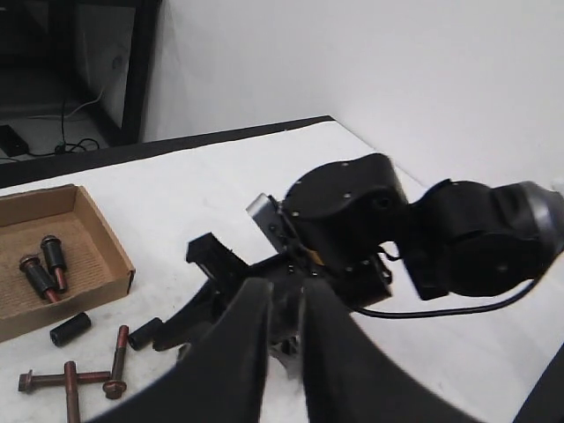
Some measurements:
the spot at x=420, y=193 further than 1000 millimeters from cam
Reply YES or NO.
NO
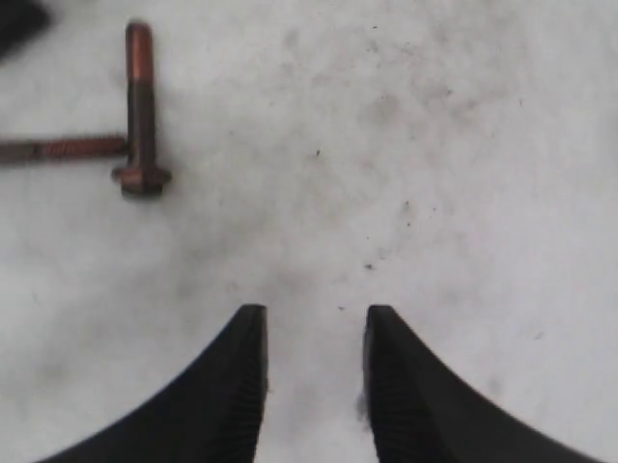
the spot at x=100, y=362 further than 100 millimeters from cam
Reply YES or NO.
YES
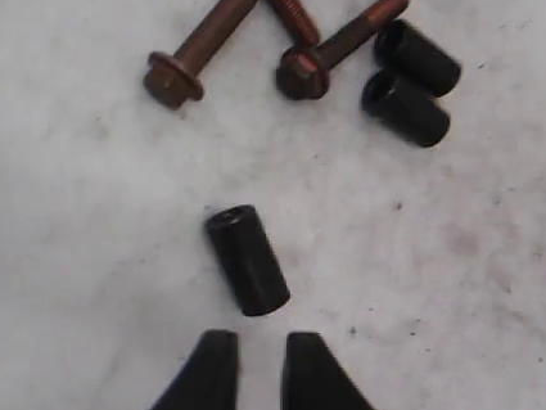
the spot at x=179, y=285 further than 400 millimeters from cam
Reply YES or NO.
NO
